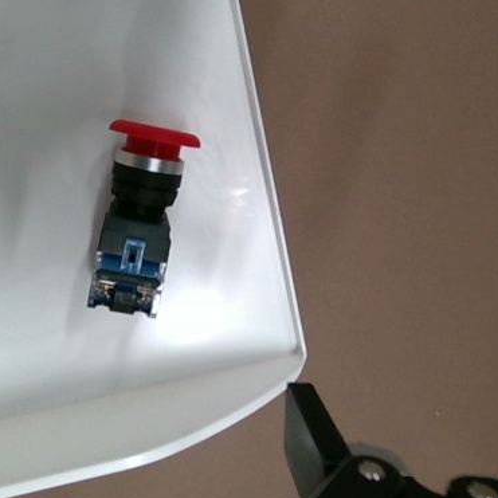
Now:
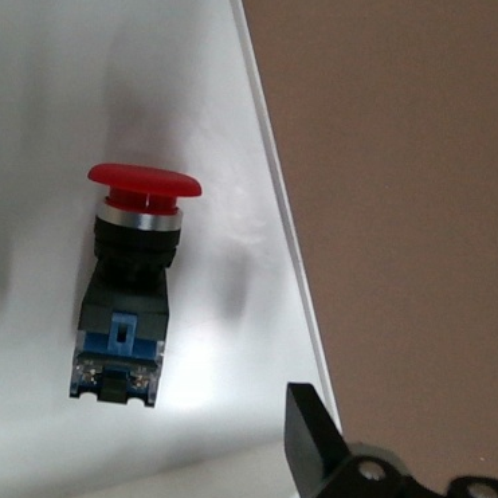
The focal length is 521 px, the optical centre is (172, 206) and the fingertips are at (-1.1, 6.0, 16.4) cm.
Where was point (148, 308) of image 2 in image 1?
[154, 235]
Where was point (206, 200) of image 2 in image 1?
[201, 156]
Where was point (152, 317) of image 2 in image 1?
[157, 243]
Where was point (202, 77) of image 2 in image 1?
[202, 53]
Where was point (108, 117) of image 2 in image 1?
[124, 84]
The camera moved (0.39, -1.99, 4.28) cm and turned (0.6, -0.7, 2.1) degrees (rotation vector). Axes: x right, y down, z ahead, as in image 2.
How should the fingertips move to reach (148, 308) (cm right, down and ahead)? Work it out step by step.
In image 1: (154, 235)
Lens distortion: small
Without the rotation = (154, 235) rotated by (-0.6, 0.7, -2.1) degrees = (162, 241)
Parallax in y = 241 − 308 = -67 px
Pixels from centre = 241 − 206 = 35 px
Depth = (focal length × move down − pixels from centre × move ahead) / parallax = (521 × (-1.99) − 35 × 4.28) / (-67) = (-1036.79 − 149.8) / (-67) = -1186.59 / (-67) = 17.7 cm
Right of the camera = (x − centre x) × depth / focal length = (148 − 172) × 17.7 / 521 = -0.8 cm
Down from the camera = (y − centre y) × depth / focal length = (308 − 206) × 17.7 / 521 = 3.5 cm
From the fingertips = (right, down, depth) − fingertips = (-0.8, 3.5, 17.7) − (-1.1, 6.0, 16.4) = (0.3, -2.5, 1.3) cm
Would closing now pinch that exact spot? no
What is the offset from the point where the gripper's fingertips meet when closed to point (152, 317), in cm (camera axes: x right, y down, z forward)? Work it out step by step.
In image 1: (157, 243)
Lens distortion: small
Without the rotation = (157, 243) rotated by (-0.6, 0.7, -2.1) degrees = (165, 249)
Parallax in y = 249 − 317 = -68 px
Pixels from centre = 249 − 206 = 43 px
Depth = (focal length × move down − pixels from centre × move ahead) / parallax = (521 × (-1.99) − 43 × 4.28) / (-68) = (-1036.79 − 184.04) / (-68) = -1220.83 / (-68) = 18.0 cm
Right of the camera = (x − centre x) × depth / focal length = (152 − 172) × 18.0 / 521 = -0.7 cm
Down from the camera = (y − centre y) × depth / focal length = (317 − 206) × 18.0 / 521 = 3.8 cm
From the fingertips = (right, down, depth) − fingertips = (-0.7, 3.8, 18.0) − (-1.1, 6.0, 16.4) = (0.4, -2.2, 1.6) cm
Would closing now pinch that exact spot? no
